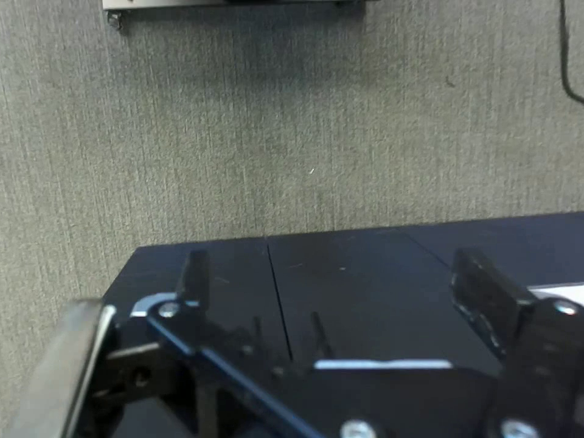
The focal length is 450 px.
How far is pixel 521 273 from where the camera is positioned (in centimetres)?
79.4

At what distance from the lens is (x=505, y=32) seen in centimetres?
107.8

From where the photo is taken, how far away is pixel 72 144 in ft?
3.436

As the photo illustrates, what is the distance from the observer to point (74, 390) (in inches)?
3.24

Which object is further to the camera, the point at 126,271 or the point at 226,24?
the point at 226,24

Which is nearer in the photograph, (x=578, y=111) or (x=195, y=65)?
(x=195, y=65)

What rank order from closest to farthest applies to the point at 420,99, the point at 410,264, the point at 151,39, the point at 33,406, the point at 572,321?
the point at 33,406, the point at 572,321, the point at 410,264, the point at 151,39, the point at 420,99

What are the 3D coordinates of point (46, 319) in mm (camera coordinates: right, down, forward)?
(-662, 271, 1152)

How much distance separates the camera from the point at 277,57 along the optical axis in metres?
1.043

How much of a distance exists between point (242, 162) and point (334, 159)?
0.742 ft

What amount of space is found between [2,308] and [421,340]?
1.088 m

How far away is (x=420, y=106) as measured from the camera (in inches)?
43.34

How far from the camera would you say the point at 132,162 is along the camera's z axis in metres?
1.070

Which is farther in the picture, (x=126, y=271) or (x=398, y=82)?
(x=398, y=82)

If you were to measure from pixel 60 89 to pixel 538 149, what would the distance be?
45.85 inches

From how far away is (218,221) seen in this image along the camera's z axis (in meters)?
1.125

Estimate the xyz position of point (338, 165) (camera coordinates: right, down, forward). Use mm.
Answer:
(113, -133, 1116)

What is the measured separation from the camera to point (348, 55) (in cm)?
105.8

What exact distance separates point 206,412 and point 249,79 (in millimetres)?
1025

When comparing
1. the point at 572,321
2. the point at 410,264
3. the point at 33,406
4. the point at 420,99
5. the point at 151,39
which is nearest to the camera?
the point at 33,406

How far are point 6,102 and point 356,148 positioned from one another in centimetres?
84.7

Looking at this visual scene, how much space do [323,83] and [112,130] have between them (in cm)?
51.8

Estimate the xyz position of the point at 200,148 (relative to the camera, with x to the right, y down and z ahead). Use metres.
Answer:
(-0.225, -0.172, 1.077)
